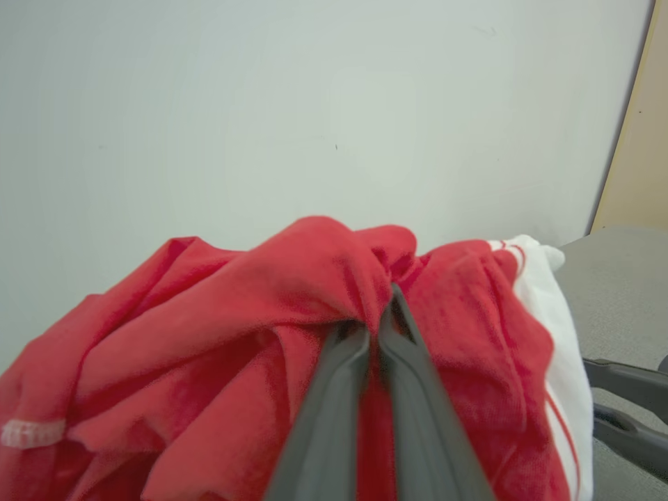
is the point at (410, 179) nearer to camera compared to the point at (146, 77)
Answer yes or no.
No
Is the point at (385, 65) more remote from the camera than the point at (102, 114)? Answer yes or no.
Yes
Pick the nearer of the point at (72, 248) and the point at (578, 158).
The point at (72, 248)
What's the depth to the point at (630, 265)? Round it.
29 in
